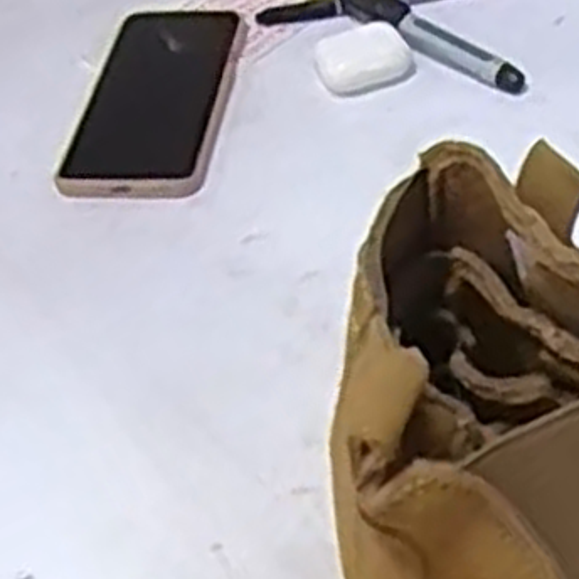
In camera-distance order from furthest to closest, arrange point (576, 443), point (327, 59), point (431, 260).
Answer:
point (327, 59), point (431, 260), point (576, 443)

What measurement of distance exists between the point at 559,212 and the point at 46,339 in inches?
14.56

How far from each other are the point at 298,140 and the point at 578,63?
6.80 inches

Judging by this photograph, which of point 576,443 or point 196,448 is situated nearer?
point 576,443

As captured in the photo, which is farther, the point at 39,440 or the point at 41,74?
the point at 41,74

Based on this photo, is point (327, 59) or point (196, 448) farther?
point (327, 59)

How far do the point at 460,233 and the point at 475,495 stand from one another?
0.08 metres

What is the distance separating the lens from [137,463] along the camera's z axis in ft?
1.75

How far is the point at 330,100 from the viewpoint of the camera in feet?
2.25

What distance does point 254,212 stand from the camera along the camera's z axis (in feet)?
2.07

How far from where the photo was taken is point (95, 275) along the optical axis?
62.6 centimetres

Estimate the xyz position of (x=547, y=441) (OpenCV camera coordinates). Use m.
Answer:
(0.055, 0.032, 0.263)

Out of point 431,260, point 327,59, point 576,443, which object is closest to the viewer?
point 576,443

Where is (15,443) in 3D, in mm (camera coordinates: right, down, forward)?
(-119, 66, 558)

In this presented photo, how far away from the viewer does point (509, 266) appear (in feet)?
1.09

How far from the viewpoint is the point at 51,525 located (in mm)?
517

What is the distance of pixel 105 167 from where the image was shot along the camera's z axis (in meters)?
0.67

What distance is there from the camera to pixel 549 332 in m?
0.31

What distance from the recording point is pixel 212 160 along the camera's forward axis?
0.67 metres

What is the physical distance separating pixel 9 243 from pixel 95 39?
175 mm

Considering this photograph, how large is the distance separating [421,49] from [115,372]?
0.883 feet

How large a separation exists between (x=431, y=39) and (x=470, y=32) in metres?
0.03

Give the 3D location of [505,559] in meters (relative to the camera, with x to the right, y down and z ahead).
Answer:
(0.049, 0.061, 0.286)
